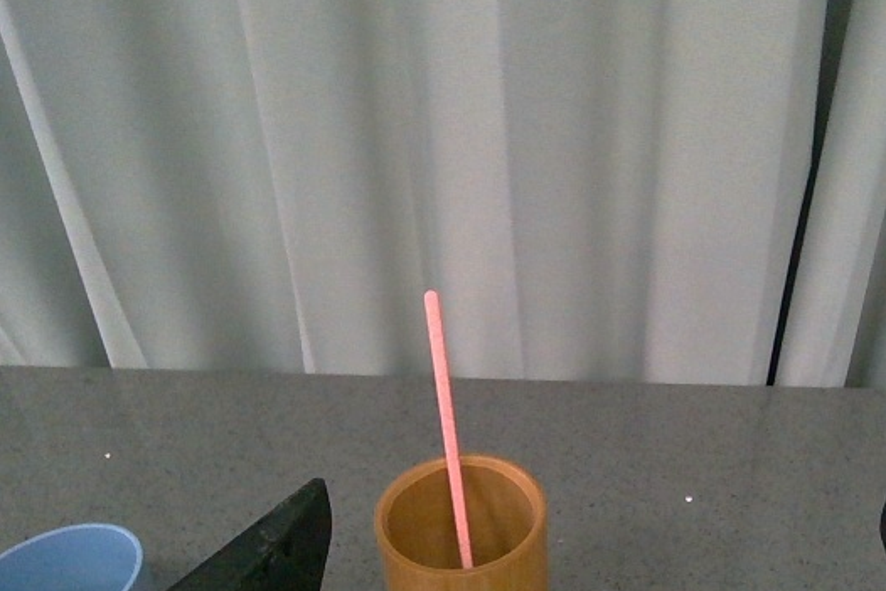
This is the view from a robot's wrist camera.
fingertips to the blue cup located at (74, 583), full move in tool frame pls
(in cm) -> left: 25.5 cm; down: 21.6 cm; forward: 16.7 cm
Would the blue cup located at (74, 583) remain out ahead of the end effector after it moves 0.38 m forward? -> no
